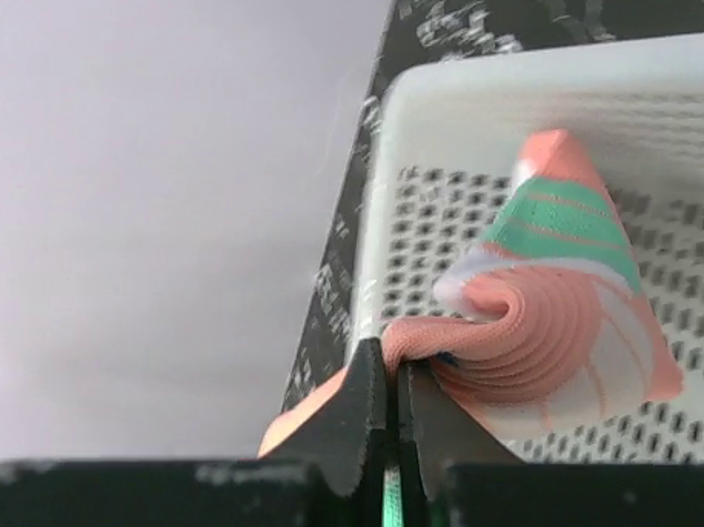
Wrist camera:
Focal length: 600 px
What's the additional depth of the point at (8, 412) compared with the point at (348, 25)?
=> Depth-wise, the point at (8, 412) exceeds the point at (348, 25) by 13.7 cm.
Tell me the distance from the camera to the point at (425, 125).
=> Looking through the camera, the point at (425, 125) is about 32.2 cm away.
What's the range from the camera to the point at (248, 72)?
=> The picture puts the point at (248, 72) at a depth of 57.2 cm.
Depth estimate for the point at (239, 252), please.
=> The z-distance from the camera to the point at (239, 252) is 69.0 cm.
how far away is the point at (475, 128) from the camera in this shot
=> The distance between the lens and the point at (475, 128) is 31.1 cm.
